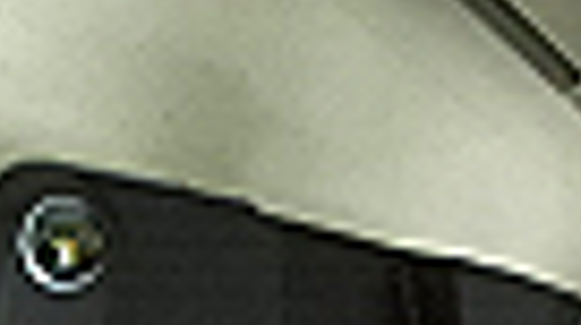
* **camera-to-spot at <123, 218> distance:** 47.0 centimeters
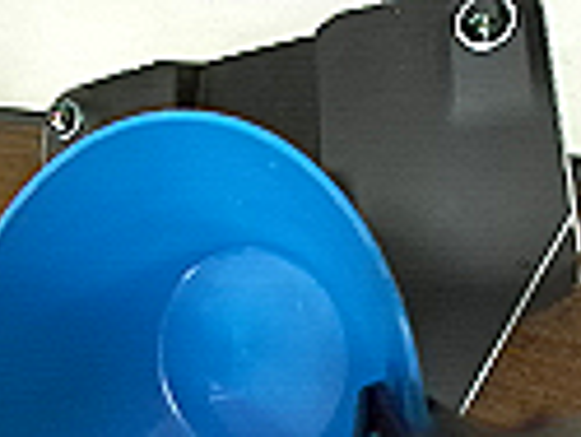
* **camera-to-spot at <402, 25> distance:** 42.7 centimeters
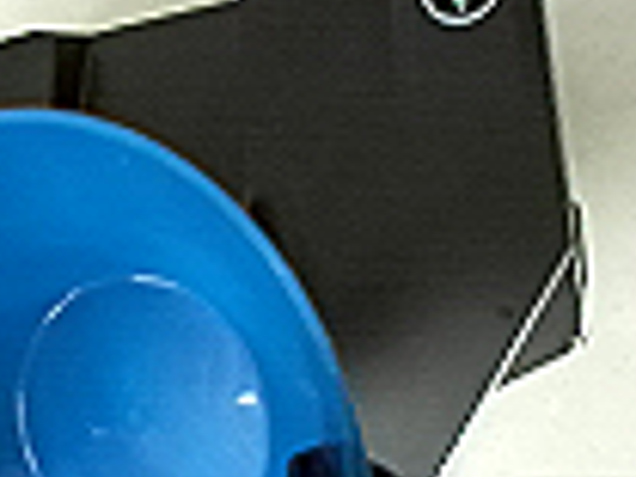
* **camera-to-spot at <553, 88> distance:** 40.5 centimeters
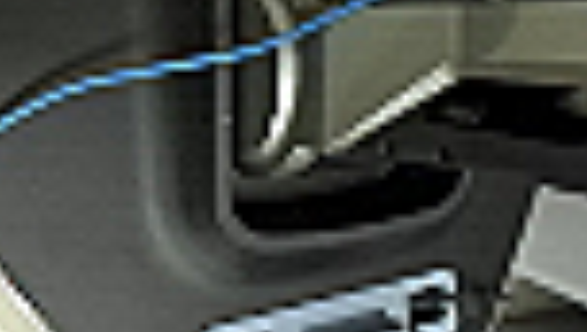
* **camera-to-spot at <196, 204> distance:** 40.9 centimeters
